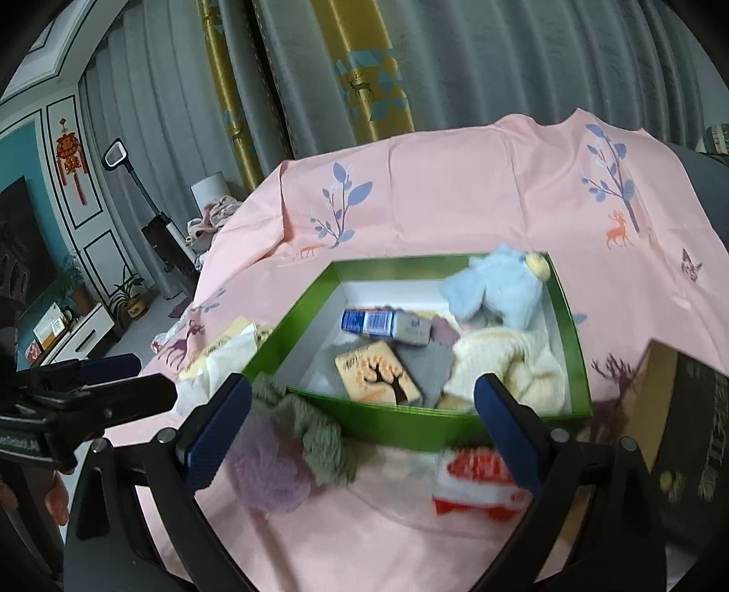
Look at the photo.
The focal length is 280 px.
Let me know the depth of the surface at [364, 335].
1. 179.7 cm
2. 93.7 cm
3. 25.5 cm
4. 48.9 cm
3
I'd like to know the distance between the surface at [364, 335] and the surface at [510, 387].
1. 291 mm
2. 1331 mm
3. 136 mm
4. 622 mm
3
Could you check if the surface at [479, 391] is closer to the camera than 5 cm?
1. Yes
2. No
2
